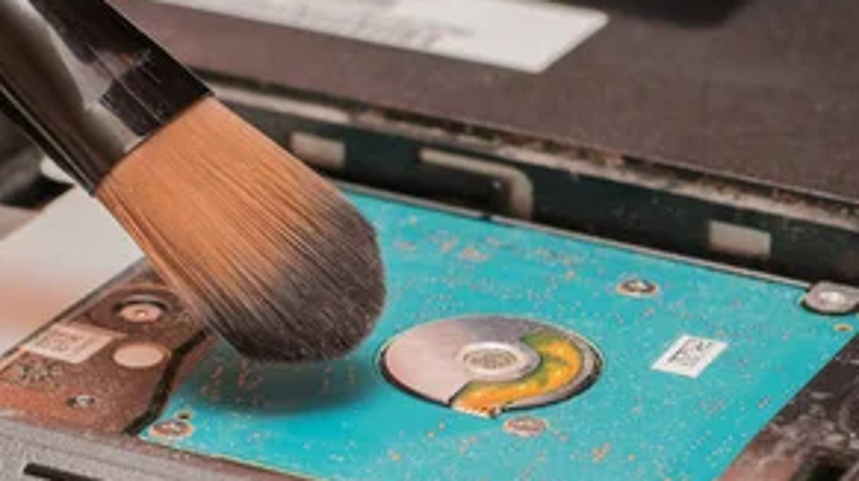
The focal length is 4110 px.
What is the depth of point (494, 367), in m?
0.547
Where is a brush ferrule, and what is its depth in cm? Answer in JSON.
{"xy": [1, 7], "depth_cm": 54.5}
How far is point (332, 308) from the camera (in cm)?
54.2
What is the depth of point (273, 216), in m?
0.541
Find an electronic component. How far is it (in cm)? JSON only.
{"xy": [523, 379], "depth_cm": 54.5}
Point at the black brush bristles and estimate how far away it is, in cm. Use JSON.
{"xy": [252, 237], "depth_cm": 54.0}
